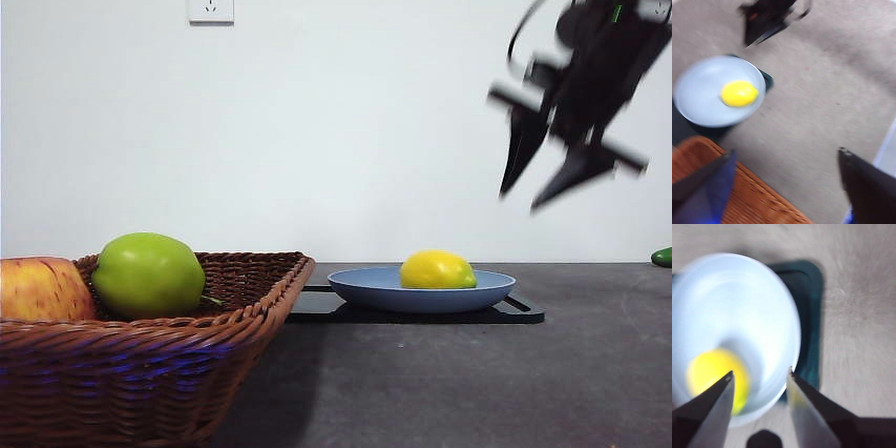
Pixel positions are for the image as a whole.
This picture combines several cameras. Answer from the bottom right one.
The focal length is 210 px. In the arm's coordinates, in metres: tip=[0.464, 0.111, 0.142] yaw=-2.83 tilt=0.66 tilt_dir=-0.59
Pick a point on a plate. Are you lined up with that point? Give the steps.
Plate: pixel (729, 303)
Going straight down, the gripper lands at: (807, 376)
Error right in the image ≈ -0.092 m
Error up in the image ≈ 0.086 m
Image right, in the arm's axes = (cos(yaw), sin(yaw)) = (cos(-2.83), sin(-2.83)) = (-0.952, -0.307)
Image up, in the arm's axes = (-sin(yaw), cos(yaw)) = (0.307, -0.952)
Move = error right × image right + error up × image up = -0.092 × (-0.952, -0.307) + 0.086 × (0.307, -0.952) = (0.114, -0.054) m
Goal = tip + move = (0.464, 0.111) + (0.114, -0.054) = (0.578, 0.057) m
Length of the move = √(0.114² + (-0.054)²) = 0.126 m
Lined up (within 0.02 m)? 0.126 ≥ 0.02, so no
